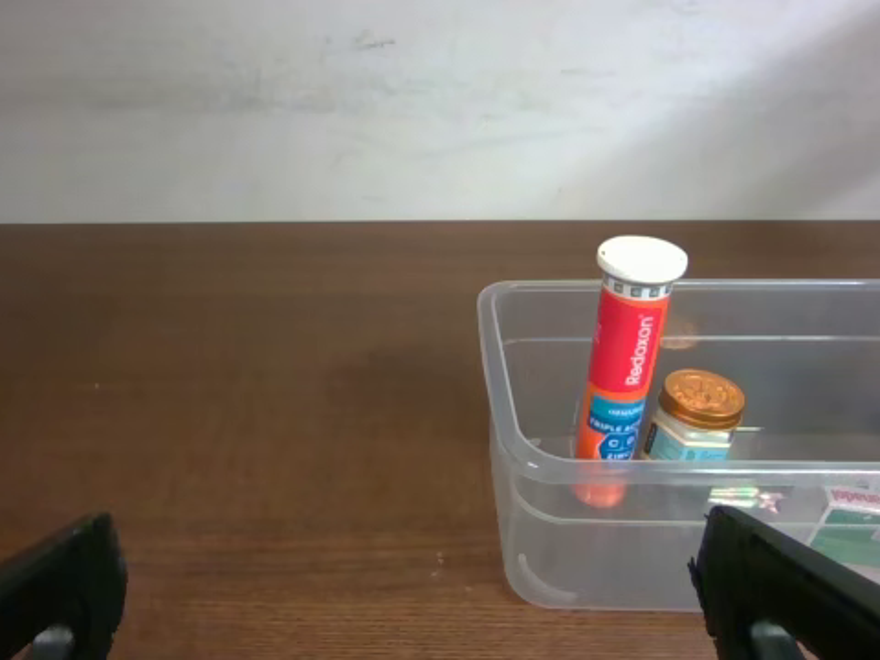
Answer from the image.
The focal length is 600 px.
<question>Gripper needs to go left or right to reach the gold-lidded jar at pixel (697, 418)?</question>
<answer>right</answer>
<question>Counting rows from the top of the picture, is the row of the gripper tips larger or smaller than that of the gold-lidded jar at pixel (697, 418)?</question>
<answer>larger</answer>
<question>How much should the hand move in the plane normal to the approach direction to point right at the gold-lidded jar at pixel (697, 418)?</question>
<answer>right: 5.5 inches; down: 3.7 inches</answer>
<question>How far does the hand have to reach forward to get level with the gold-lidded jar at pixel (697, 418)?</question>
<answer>roughly 6.8 inches</answer>
